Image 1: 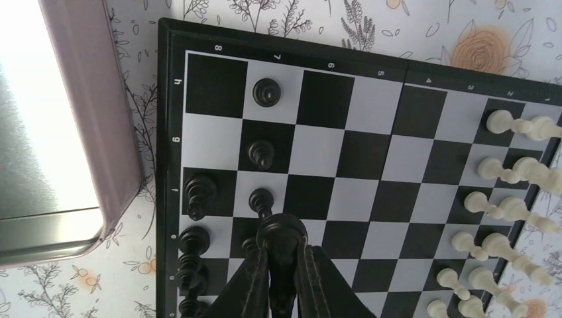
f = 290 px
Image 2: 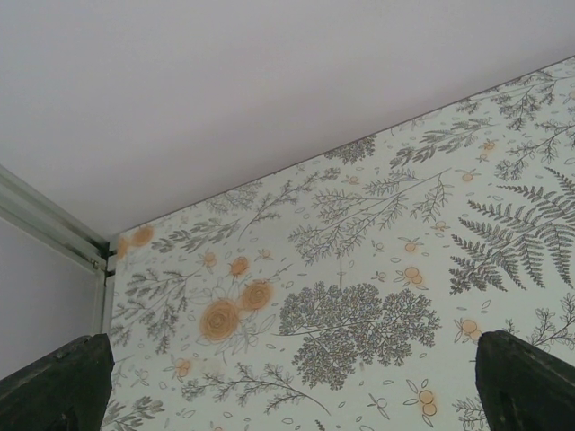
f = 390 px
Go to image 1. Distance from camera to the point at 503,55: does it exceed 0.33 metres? nope
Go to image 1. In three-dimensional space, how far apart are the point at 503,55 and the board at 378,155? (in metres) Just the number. 0.116
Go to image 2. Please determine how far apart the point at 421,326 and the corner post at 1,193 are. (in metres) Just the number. 0.410
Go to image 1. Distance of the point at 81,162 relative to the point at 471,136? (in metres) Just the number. 0.252
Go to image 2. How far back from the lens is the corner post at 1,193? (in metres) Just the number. 0.380
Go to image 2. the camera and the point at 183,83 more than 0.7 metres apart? nope
